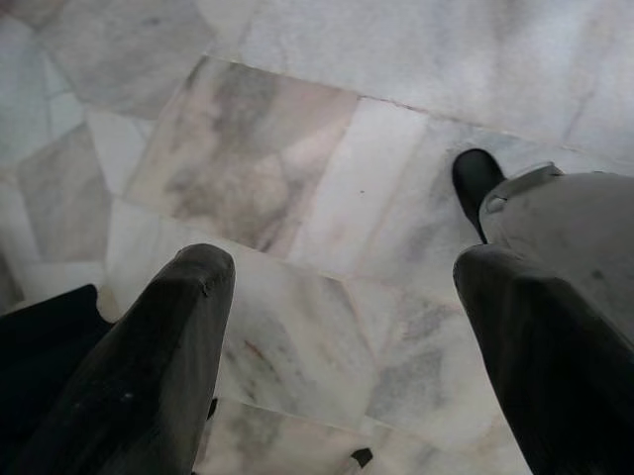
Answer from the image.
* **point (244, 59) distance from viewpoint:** 66 cm.
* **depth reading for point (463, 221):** 62 cm.
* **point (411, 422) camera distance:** 71 cm.
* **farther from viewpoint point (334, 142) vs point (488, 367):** Point (334, 142).
